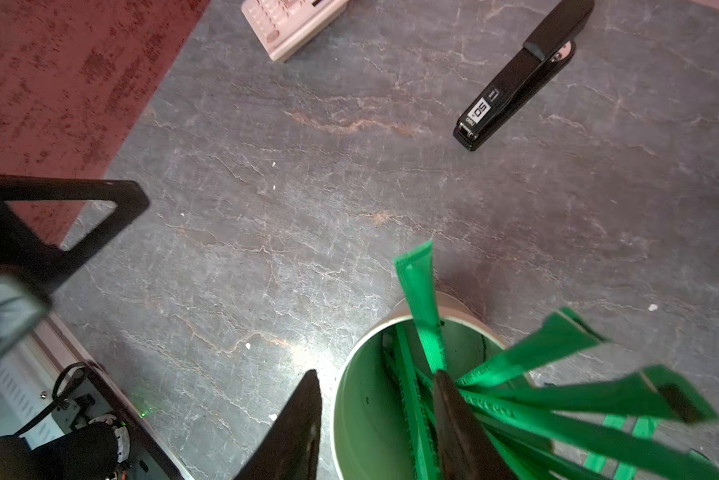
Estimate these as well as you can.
the black stapler at (547,52) axial distance ahead of gripper (centimetres):
22.8
Up/down (gripper camera) from the tool axis to the black stapler at (547,52):
up
the black stapler at (547,52) sideways correction (centimetres):
right: 15.2
